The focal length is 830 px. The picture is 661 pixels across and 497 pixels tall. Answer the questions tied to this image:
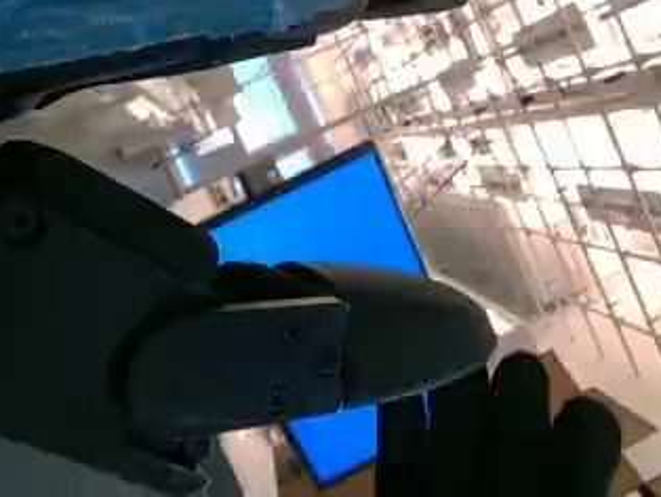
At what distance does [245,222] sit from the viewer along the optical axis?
1.291 m

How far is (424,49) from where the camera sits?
556.2 centimetres

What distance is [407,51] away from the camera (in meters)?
5.599

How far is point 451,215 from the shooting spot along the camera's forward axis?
565.3cm

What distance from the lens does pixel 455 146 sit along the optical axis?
559.6cm

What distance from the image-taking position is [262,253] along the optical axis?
1.306 meters
